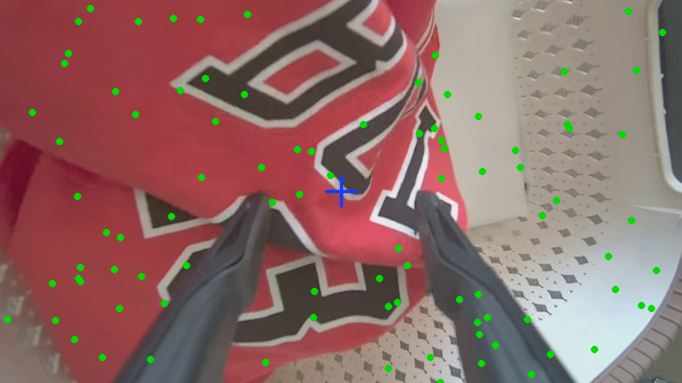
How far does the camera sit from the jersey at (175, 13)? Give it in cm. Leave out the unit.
8.6

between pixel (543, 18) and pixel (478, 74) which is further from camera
pixel (478, 74)

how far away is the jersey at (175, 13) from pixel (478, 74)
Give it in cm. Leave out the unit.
17.4

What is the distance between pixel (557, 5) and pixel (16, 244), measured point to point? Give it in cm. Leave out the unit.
24.6

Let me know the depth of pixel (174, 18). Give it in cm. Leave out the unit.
8.6

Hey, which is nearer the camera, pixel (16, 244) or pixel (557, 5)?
pixel (16, 244)

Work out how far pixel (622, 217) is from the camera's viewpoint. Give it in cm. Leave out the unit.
19.5

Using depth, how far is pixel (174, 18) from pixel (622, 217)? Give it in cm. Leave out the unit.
23.1

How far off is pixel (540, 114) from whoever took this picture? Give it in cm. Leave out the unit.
21.4

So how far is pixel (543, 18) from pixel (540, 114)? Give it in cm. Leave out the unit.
5.8

